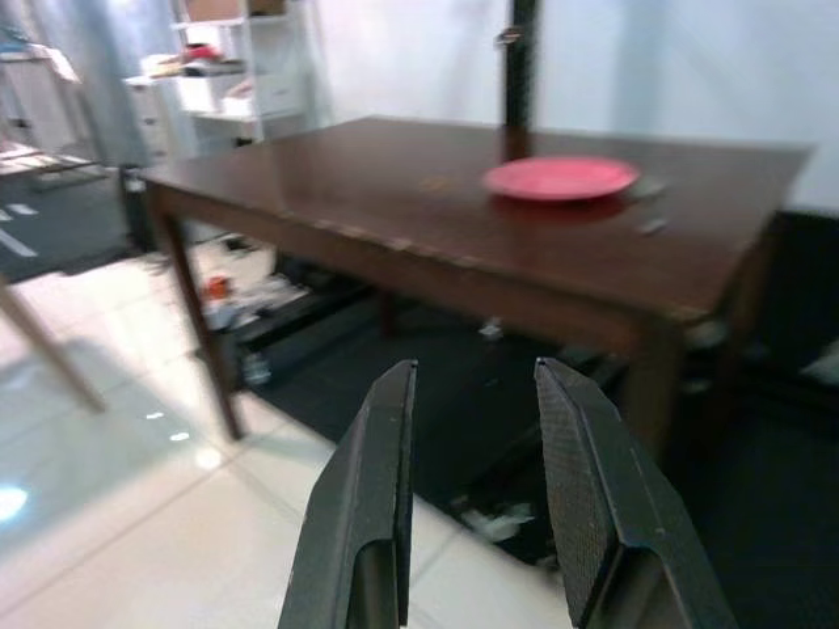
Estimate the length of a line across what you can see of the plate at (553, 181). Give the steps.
Real span ≈ 21.4 cm
Opposite edges: (483, 181), (636, 181)
Span in the image = 636 - 483 = 153 px
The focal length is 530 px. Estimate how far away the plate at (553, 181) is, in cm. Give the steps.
Depth = focal length × real span / span in the image = 530 × 21.4 / 153 = 74.1 cm
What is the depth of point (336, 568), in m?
0.063
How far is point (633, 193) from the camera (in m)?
0.705
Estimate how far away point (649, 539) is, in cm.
6.5
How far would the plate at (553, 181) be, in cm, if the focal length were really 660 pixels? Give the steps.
Depth = focal length × real span / span in the image = 660 × 21.4 / 153 = 92.3 cm
